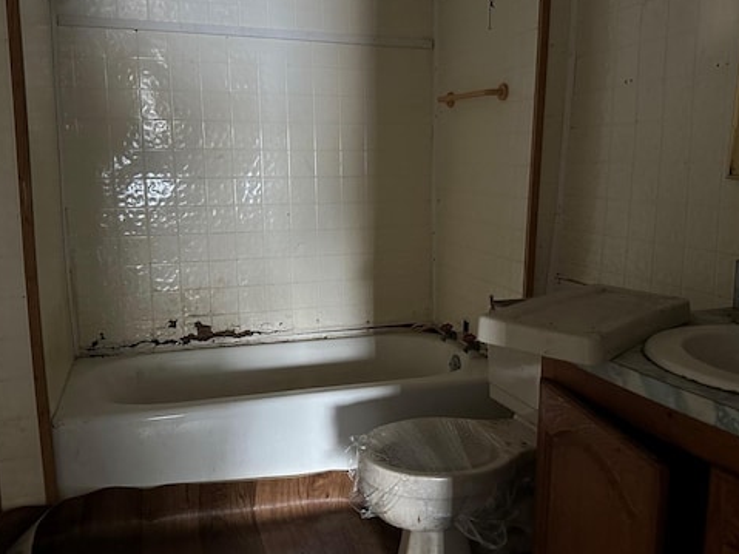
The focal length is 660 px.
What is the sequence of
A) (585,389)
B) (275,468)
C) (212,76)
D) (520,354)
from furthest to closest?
(212,76)
(275,468)
(520,354)
(585,389)

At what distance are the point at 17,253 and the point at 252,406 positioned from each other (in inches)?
33.9

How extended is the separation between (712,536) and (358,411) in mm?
1416

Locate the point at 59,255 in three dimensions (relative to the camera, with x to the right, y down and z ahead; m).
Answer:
(-1.18, -0.08, 2.50)

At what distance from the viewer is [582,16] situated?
87.2 inches

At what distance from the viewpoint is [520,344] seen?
1305 millimetres

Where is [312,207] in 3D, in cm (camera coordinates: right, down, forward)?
(-26, -31, 297)

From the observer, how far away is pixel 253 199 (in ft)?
9.39

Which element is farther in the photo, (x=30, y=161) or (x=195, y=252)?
(x=195, y=252)

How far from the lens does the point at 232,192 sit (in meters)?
2.82

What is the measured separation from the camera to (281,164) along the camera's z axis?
288cm

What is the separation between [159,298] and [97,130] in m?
0.72

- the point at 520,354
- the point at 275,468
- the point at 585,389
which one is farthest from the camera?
the point at 275,468

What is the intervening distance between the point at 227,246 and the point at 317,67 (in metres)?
0.88

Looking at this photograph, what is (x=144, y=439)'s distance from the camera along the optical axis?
7.03ft

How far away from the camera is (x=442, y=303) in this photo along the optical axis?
3180mm

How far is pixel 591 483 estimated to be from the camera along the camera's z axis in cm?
126

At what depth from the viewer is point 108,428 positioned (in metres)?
2.11

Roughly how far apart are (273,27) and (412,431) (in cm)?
180

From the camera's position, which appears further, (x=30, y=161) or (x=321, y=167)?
(x=321, y=167)

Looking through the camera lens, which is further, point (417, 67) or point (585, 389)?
point (417, 67)

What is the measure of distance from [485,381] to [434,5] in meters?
1.74

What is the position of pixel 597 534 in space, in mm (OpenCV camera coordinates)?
(429, 484, 1244)
